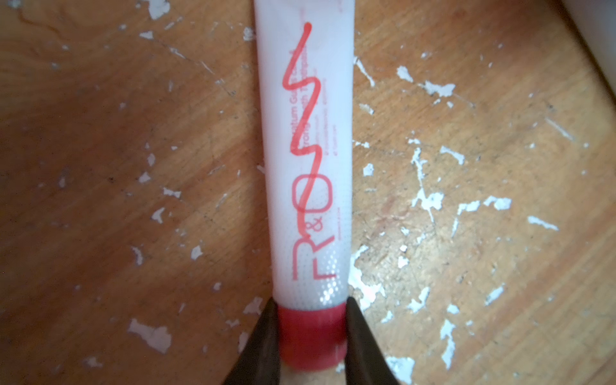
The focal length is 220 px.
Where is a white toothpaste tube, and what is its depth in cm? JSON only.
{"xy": [304, 29], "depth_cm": 8.3}
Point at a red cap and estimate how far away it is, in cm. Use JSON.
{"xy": [313, 332], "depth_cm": 8.3}
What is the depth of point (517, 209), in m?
0.115
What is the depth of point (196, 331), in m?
0.095
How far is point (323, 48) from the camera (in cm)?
8.4
